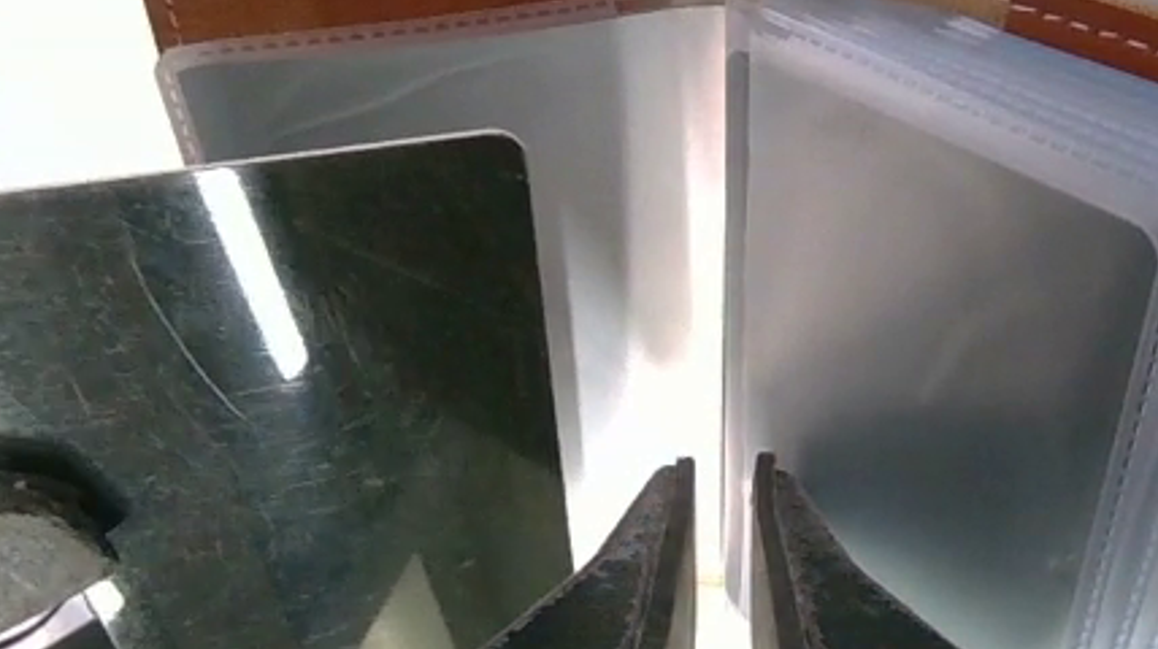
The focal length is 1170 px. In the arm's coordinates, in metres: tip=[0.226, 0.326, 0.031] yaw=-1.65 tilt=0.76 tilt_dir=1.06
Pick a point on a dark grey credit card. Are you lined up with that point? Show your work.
Dark grey credit card: at (285, 388)
Spot straight below the gripper: (824, 418)
Offset right in the image ≈ -0.026 m
Offset up in the image ≈ 0.026 m
Image right, in the arm's axes = (cos(yaw), sin(yaw)) = (cos(-1.65), sin(-1.65)) = (-0.079, -0.997)
Image up, in the arm's axes = (-sin(yaw), cos(yaw)) = (0.997, -0.079)
Move = offset right × image right + offset up × image up = -0.026 × (-0.079, -0.997) + 0.026 × (0.997, -0.079) = (0.028, 0.024) m
Goal = tip + move = (0.226, 0.326) + (0.028, 0.024) = (0.254, 0.350) m
Length of the move = √(0.028² + 0.024²) = 0.037 m
Lined up (within 0.02 m)? 0.037 ≥ 0.02, so no
